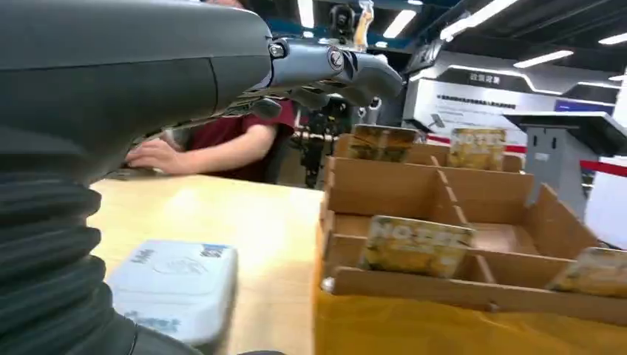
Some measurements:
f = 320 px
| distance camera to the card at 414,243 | 6.4 inches |
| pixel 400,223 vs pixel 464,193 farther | Pixel 464,193 |
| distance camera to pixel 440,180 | 10.3 inches |
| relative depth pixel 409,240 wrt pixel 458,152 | -5.1 inches |
